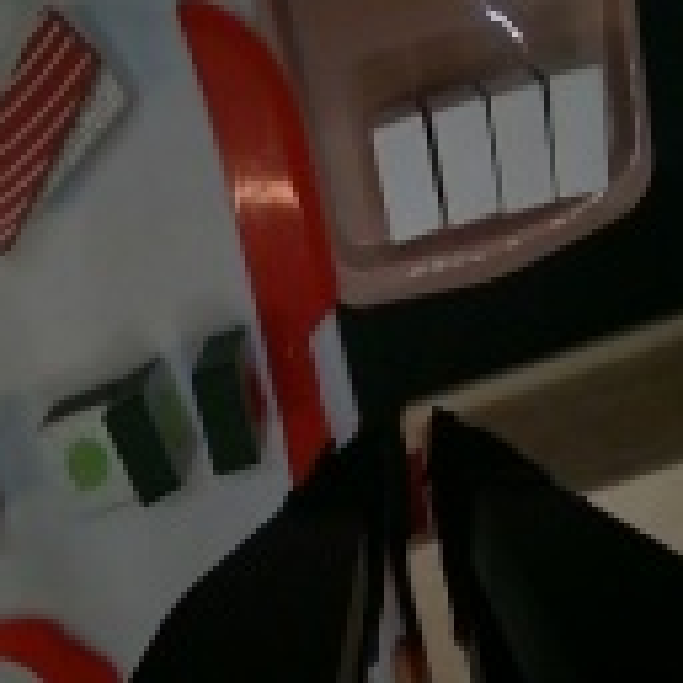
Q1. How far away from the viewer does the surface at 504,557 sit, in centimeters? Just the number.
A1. 9.5

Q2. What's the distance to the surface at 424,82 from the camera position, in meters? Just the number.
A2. 0.358

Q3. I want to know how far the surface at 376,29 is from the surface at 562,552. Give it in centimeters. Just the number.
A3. 28.6

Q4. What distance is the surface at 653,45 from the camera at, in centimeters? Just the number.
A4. 35.3

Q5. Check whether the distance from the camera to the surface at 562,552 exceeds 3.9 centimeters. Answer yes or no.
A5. Yes.

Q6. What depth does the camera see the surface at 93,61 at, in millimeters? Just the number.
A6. 331

